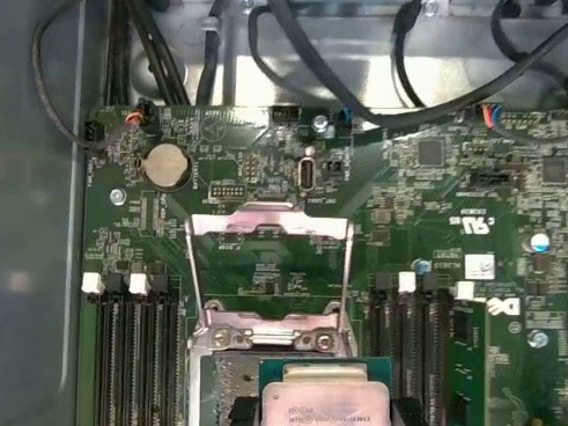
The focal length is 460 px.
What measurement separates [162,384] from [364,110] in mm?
150

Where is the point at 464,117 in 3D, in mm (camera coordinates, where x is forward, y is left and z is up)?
(216, -85, 45)

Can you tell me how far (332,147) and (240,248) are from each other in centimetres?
6.4

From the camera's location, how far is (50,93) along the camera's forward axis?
0.648 feet

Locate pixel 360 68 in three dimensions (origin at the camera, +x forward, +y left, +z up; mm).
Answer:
(235, -39, 73)

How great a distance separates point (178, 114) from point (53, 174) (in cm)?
6.2

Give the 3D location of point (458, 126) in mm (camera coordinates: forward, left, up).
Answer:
(215, -82, 41)

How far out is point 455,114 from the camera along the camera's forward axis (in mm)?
216

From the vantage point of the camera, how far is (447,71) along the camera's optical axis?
233mm

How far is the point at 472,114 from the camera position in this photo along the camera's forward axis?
216 millimetres

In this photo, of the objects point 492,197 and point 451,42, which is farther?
point 451,42

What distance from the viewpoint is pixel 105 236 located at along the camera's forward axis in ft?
0.711

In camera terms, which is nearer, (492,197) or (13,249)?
(13,249)

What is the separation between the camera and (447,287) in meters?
0.199

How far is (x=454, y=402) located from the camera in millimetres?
188

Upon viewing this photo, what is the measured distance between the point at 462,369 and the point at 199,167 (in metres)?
0.146

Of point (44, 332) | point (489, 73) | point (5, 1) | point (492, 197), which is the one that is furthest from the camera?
point (489, 73)

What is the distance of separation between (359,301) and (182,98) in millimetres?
132

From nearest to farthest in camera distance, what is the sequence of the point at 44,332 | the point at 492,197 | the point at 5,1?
the point at 5,1, the point at 44,332, the point at 492,197

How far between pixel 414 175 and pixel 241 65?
0.341 feet

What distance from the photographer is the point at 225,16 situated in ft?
0.793

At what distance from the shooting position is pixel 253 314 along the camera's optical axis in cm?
20.4

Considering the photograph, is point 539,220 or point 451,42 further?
point 451,42
